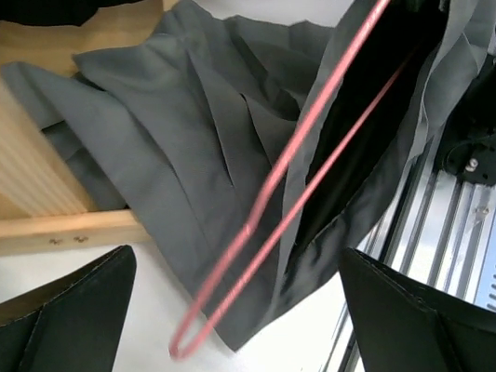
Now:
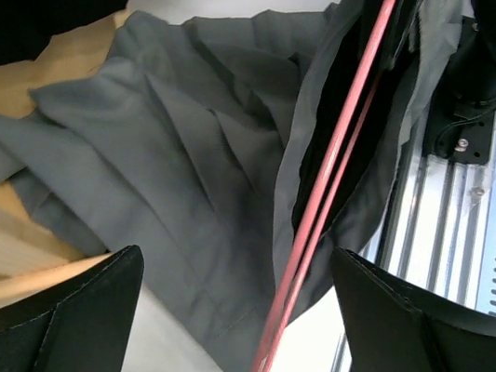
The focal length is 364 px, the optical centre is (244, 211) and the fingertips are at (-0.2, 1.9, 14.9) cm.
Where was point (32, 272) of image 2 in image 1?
[51, 216]
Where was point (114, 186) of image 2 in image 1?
[143, 148]
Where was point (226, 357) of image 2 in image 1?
[226, 325]
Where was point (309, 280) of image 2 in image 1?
[319, 261]
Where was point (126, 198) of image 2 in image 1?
[152, 160]
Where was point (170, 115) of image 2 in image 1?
[205, 91]
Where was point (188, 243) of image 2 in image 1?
[204, 211]
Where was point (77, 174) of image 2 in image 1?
[109, 133]
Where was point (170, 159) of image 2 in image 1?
[198, 132]
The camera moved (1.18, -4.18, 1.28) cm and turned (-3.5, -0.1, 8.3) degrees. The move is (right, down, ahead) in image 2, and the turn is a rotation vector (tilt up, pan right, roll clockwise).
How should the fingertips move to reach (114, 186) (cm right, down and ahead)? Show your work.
In image 1: (143, 148)
Lens distortion: small
Corrected for the turn = (143, 148) rotated by (3.5, 0.1, -8.3) degrees = (133, 140)
Disparity in y = 140 − 186 = -46 px
Pixels from centre = 140 − 211 = -71 px
Depth = (focal length × move down − pixels from centre × move ahead) / disparity = (364 × (-4.18) − (-71) × 1.28) / (-46) = (-1521.52 − (-90.88)) / (-46) = -1430.64 / (-46) = 31.1 cm
Right of the camera = (x − centre x) × depth / focal length = (114 − 244) × 31.1 / 364 = -11.1 cm
Down from the camera = (y − centre y) × depth / focal length = (186 − 211) × 31.1 / 364 = -2.1 cm
Offset = (right, down, depth) − fingertips = (-11.1, -2.1, 31.1) − (-0.2, 1.9, 14.9) = (-10.9, -4.0, 16.2) cm
Would the fingertips close on that exact spot? no
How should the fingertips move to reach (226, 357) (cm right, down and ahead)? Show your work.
In image 1: (226, 325)
Lens distortion: small
Corrected for the turn = (226, 325) rotated by (3.5, 0.1, -8.3) degrees = (242, 302)
Disparity in y = 302 − 357 = -55 px
Pixels from centre = 302 − 211 = 91 px
Depth = (focal length × move down − pixels from centre × move ahead) / disparity = (364 × (-4.18) − 91 × 1.28) / (-55) = (-1521.52 − 116.48) / (-55) = -1638 / (-55) = 29.8 cm
Right of the camera = (x − centre x) × depth / focal length = (226 − 244) × 29.8 / 364 = -1.5 cm
Down from the camera = (y − centre y) × depth / focal length = (357 − 211) × 29.8 / 364 = 12.0 cm
Offset = (right, down, depth) − fingertips = (-1.5, 12.0, 29.8) − (-0.2, 1.9, 14.9) = (-1.3, 10.1, 14.9) cm
Would the fingertips close on that exact spot? no
